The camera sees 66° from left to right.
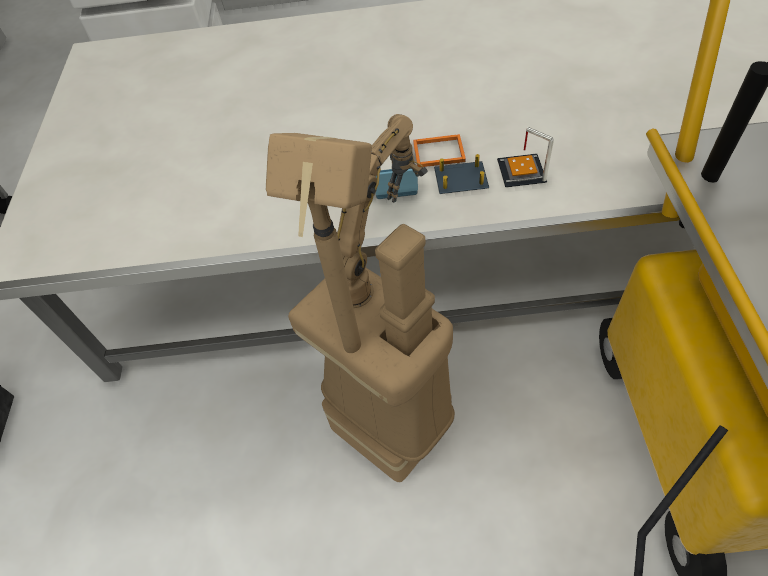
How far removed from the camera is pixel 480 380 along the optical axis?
8.569 ft

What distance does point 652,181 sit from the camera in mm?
2072

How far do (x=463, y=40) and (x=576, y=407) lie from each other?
1.69 m

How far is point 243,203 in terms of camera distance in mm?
2170

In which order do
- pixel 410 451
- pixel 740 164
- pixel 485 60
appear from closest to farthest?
pixel 740 164 < pixel 410 451 < pixel 485 60

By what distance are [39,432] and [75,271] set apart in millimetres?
1030

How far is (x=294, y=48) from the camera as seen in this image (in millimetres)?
2733

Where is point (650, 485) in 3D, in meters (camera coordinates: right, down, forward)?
(1.032, 0.764, 2.295)

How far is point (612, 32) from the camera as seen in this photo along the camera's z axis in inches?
102.62

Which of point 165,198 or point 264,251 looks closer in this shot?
point 264,251

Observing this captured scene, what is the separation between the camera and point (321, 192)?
1.14m

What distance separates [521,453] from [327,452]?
79.7cm

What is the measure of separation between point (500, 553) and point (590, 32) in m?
2.21

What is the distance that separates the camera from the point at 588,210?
6.620ft

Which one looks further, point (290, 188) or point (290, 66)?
point (290, 66)

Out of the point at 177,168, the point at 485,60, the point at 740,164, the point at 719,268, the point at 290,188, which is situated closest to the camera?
the point at 290,188

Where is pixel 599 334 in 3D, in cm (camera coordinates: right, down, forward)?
(95.2, 20.5, 262.0)

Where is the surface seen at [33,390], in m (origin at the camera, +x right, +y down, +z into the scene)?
(-1.635, 0.478, 2.765)

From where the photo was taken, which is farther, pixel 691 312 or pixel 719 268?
pixel 691 312

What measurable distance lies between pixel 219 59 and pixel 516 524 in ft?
7.78

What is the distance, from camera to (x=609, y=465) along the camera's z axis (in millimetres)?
2352

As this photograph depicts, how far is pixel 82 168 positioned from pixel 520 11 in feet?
6.72

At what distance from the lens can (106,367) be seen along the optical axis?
2648mm
